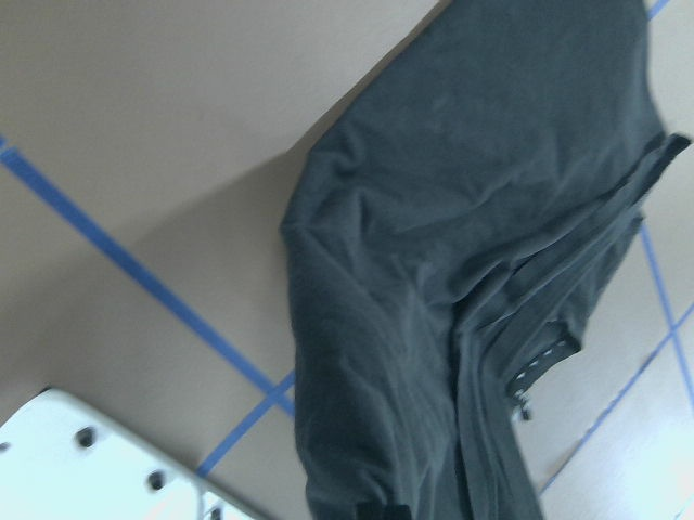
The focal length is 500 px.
Operator: What's the as-the-crow-flies distance from the surface at (291, 204) to the surface at (350, 64)?
Robot: roughly 4.1 in
Operator: In this picture, how far from the camera is the surface at (80, 431)?
Robot: roughly 12.2 in
Operator: Estimate, in the real 3D scene, the distance from the surface at (80, 431) to the surface at (595, 50).
Robot: roughly 19.2 in
Operator: Along the viewing direction, how far away is the surface at (350, 64)?
Robot: roughly 13.5 in
Operator: From the camera, how far is the surface at (595, 50)?
Robot: roughly 16.9 in
Operator: Depth estimate for the surface at (593, 199), please.
Robot: roughly 18.8 in
